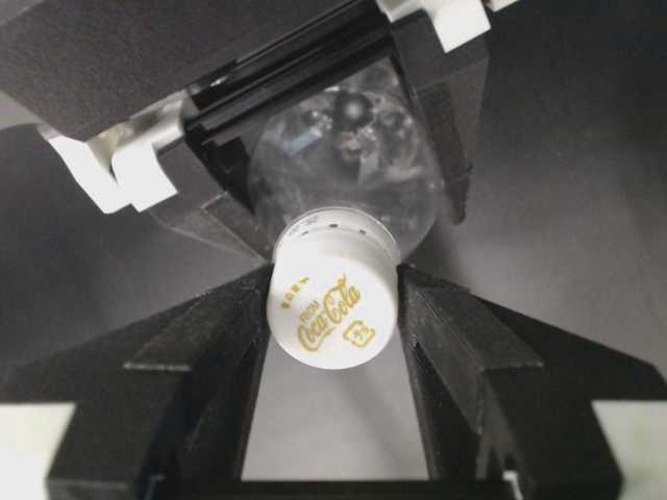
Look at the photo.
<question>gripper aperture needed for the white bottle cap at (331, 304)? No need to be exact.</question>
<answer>28 millimeters</answer>
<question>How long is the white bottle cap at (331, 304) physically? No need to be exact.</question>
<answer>39 millimeters</answer>
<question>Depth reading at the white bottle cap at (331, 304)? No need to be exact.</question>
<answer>150 millimeters</answer>
